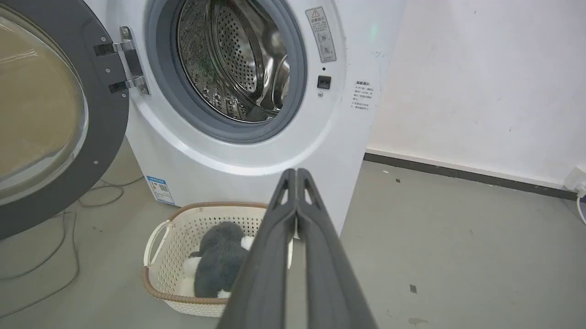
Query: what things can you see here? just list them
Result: washing machine, basket, grey and white plush item, cable, wall, floor
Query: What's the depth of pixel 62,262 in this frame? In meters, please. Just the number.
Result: 0.587
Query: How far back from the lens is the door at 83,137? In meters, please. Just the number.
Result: 0.371
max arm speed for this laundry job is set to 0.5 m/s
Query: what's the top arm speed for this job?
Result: 0.5 m/s
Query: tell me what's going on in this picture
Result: a gripper points toward an open front-loading washing machine with a basket holding a grey and white fluffy item on the floor in front of it.
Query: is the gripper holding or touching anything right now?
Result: it doesn't look like it's holding anything.
